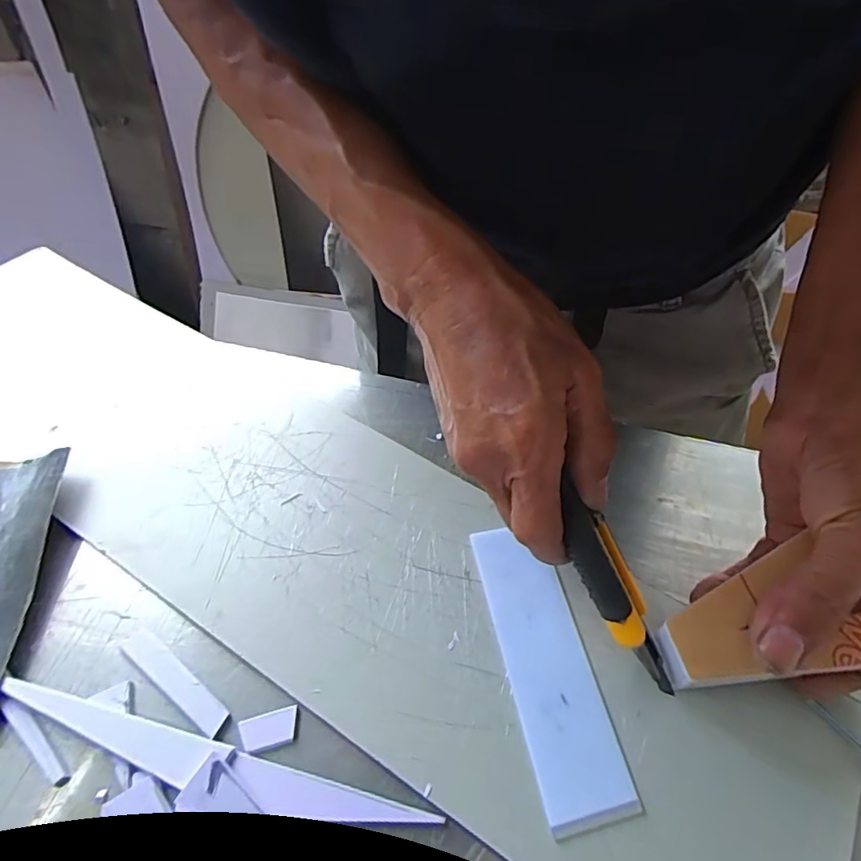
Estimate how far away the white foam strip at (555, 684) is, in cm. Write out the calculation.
Endpoints: (498, 529), (596, 828)
Actual span ~ 14.9 cm
Span in pixels = sqrt((596 - 498)**2 + (828 - 529)**2) = 315 px
Focal length ~ 560 px
Distance from the camera = focal length * actual span / span in pixels = 560 * 14.9 / 315 = 26.5 cm
